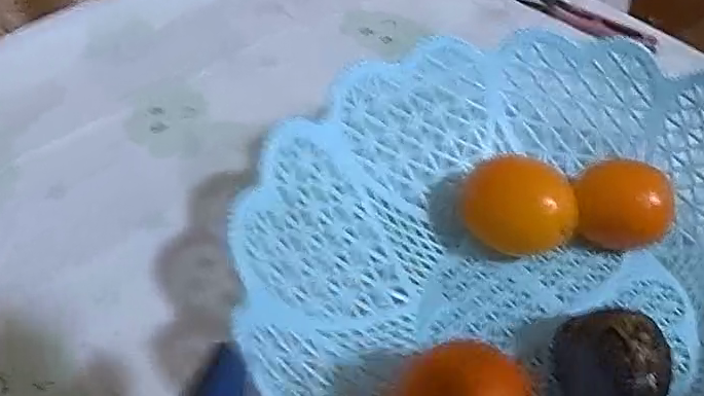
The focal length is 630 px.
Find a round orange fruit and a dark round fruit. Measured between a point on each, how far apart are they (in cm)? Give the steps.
Round orange fruit: pixel (624, 199), depth: about 22.2 cm
Dark round fruit: pixel (630, 337), depth: about 18.5 cm
Offset in the image plane: about 4.4 cm
Depth offset = 22.2 - 18.5 = 3.7 cm
Distance = sqrt(offset in the image plane^2 + depth offset^2) = sqrt(4.4^2 + 3.7^2) = 5.7 cm
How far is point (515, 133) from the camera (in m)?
0.267
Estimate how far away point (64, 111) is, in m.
0.316
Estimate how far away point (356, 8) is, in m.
0.389
